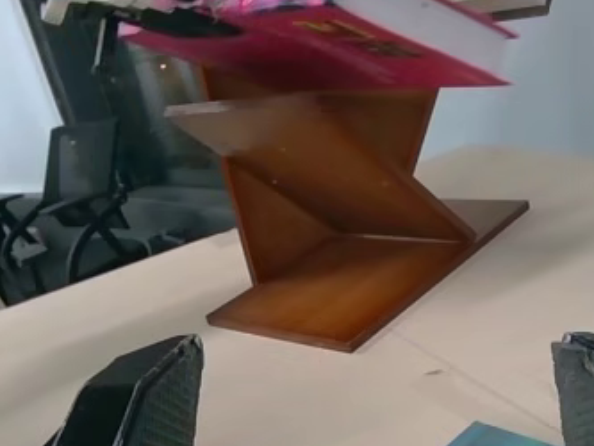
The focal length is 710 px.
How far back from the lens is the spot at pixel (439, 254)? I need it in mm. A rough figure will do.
625
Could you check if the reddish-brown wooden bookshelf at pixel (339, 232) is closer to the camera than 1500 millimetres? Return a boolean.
true
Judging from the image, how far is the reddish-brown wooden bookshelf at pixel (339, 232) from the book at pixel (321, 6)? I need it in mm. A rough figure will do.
397
